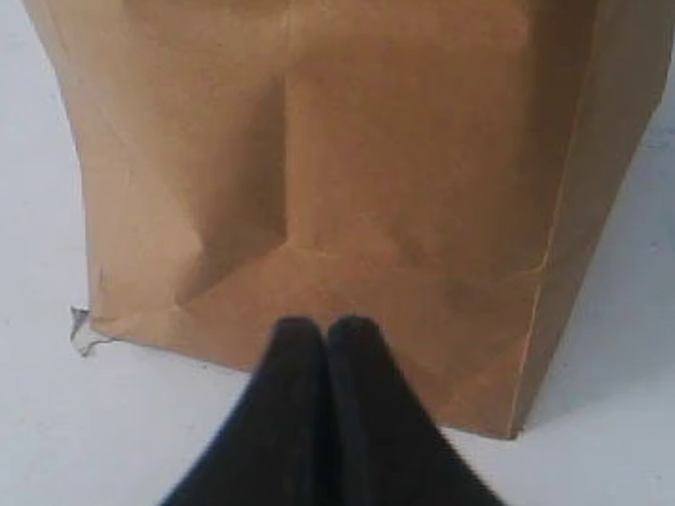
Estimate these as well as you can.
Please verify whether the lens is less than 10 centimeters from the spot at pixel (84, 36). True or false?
false

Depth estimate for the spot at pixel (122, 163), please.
27.5 centimeters

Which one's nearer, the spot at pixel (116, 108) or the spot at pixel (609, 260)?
the spot at pixel (116, 108)

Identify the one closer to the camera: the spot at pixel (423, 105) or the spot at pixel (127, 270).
the spot at pixel (423, 105)

